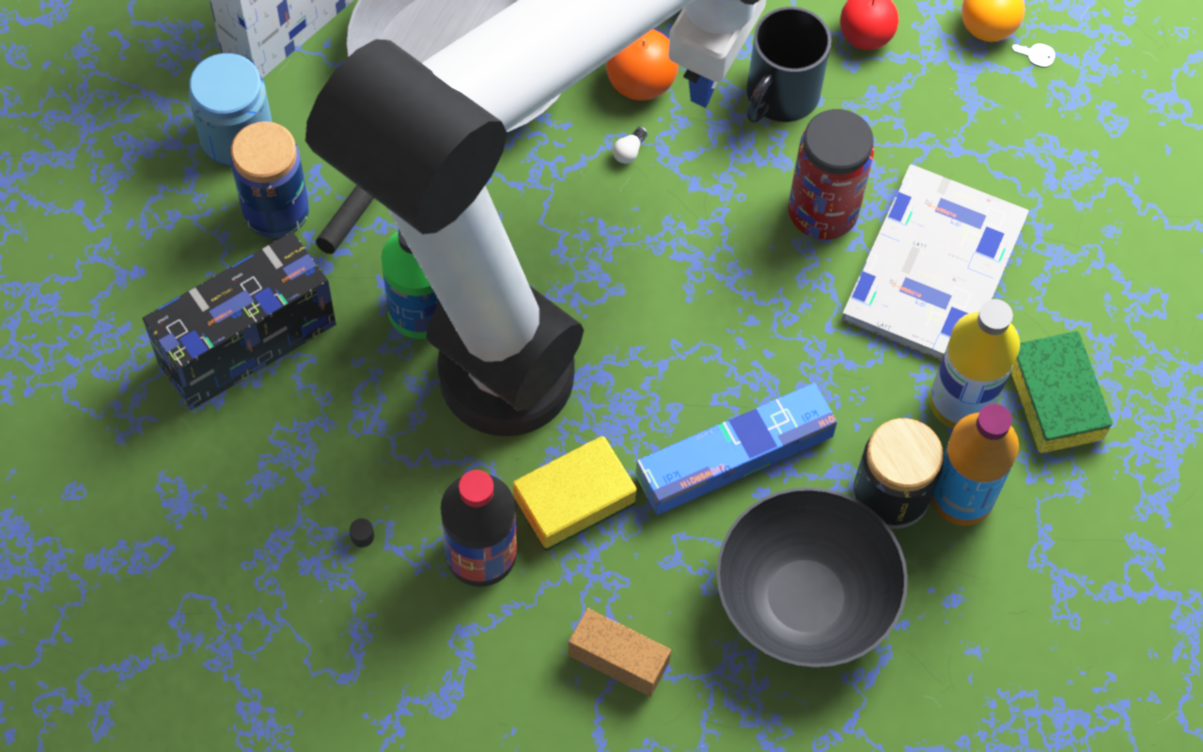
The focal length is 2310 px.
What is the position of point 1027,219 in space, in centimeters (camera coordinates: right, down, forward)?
(43.5, -16.0, 235.8)

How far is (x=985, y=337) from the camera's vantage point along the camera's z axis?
83.22 inches

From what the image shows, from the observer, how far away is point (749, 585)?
7.117 feet

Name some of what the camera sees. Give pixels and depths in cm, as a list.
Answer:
- box [241,320]: 218.3 cm
- key [1037,54]: 244.0 cm

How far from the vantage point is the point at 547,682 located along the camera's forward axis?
7.007 feet

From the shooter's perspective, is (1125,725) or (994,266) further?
(994,266)

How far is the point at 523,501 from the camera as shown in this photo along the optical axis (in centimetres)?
217.3

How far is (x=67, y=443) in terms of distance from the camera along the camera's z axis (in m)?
2.228

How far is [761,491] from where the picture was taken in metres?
2.223

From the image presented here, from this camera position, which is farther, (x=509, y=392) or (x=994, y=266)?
(x=994, y=266)

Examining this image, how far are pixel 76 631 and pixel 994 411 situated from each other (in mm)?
867

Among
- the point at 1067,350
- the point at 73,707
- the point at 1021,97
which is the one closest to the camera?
the point at 73,707

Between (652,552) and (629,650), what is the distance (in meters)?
0.120

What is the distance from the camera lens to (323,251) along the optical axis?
226.1cm

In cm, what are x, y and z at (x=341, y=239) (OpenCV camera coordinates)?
(-25.4, -13.3, 225.7)

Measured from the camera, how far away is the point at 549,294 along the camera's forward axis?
7.575ft

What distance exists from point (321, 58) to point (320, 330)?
32.3 cm

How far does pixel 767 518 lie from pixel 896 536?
5.14 inches
